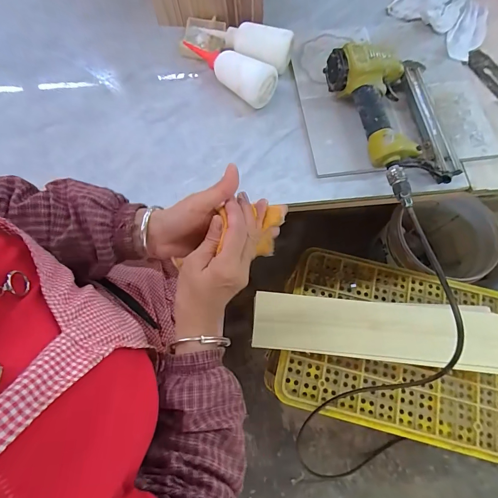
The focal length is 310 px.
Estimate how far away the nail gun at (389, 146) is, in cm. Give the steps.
Endpoints: (357, 42), (440, 183)
True size ≈ 25.4 cm
Apparent size = sqrt((440 - 357)^2 + (183 - 42)^2) = 164 px
Depth = focal length * true size / apparent size = 310 * 25.4 / 164 = 48.0 cm
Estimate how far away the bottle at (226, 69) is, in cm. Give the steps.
Endpoints: (183, 40), (266, 104)
True size ≈ 17.7 cm
Apparent size = sqrt((266 - 183)^2 + (104 - 40)^2) = 105 px
Depth = focal length * true size / apparent size = 310 * 17.7 / 105 = 52.3 cm
